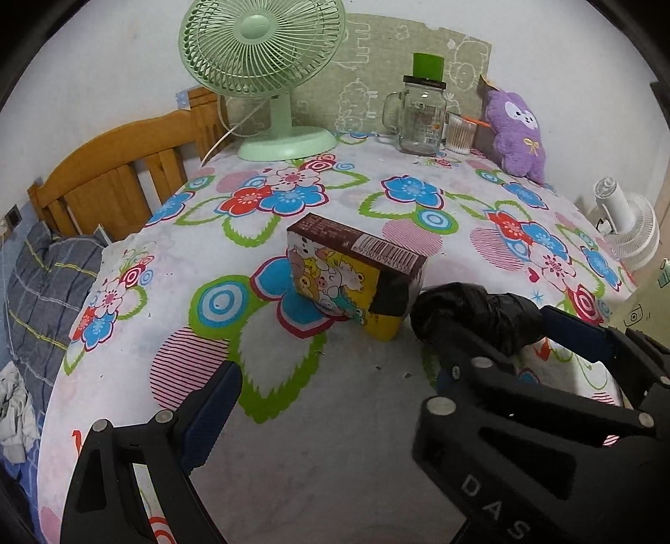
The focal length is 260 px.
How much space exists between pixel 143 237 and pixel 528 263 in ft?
1.30

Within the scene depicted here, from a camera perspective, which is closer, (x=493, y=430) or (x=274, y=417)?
(x=493, y=430)

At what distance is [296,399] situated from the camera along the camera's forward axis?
12.3 cm

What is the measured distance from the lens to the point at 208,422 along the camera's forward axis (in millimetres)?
77

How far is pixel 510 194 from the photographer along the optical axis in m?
0.30

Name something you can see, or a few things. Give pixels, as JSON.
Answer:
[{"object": "white fan", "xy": [628, 234]}]

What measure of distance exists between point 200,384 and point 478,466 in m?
0.14

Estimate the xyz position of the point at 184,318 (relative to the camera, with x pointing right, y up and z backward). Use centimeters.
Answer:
(-10.5, -1.8, -15.3)

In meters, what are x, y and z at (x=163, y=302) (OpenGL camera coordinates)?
(-0.131, -0.008, -0.162)

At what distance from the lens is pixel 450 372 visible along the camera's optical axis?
82mm

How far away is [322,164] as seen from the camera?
1.075 feet

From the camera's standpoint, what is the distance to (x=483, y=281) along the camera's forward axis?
179 millimetres

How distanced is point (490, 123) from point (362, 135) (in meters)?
0.27

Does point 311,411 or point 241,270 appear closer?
point 311,411

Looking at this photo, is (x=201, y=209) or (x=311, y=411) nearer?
(x=311, y=411)

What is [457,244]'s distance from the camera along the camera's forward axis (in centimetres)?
20.8

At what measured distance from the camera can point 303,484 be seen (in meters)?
0.09

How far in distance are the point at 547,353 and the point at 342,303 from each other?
0.491 ft
